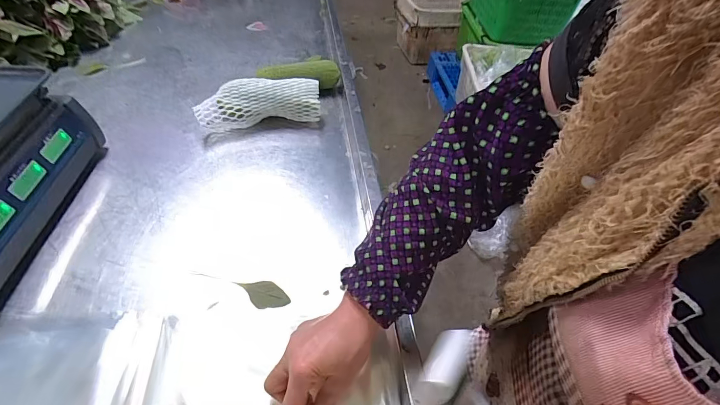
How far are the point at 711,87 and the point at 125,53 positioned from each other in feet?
3.42

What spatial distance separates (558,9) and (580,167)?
1.92 m

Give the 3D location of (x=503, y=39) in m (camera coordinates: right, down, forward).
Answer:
(0.704, -0.798, 1.827)

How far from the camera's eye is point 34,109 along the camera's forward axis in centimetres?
51.6

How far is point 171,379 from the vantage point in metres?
0.39

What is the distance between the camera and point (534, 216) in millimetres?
306

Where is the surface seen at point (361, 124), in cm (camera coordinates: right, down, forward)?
(0.2, -14.1, 67.7)

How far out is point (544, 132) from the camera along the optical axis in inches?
11.15

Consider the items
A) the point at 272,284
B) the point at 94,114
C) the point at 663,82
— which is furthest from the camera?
the point at 94,114

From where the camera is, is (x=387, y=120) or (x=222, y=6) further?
(x=387, y=120)

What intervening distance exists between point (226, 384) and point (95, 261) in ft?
0.82

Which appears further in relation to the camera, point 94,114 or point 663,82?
point 94,114

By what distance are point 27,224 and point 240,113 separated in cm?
33.8

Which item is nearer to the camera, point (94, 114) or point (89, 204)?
point (89, 204)

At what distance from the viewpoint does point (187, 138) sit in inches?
26.18

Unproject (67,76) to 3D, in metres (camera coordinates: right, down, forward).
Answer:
(-0.580, -0.250, 0.739)

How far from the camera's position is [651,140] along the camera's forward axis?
7.48 inches

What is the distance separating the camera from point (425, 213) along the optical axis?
0.36 meters

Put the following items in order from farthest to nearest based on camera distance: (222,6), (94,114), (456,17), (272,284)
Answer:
1. (456,17)
2. (222,6)
3. (94,114)
4. (272,284)

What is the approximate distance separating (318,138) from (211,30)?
0.51 m

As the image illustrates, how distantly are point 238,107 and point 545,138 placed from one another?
0.53 metres

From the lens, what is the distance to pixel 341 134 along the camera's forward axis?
0.70 meters

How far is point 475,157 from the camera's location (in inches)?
13.87
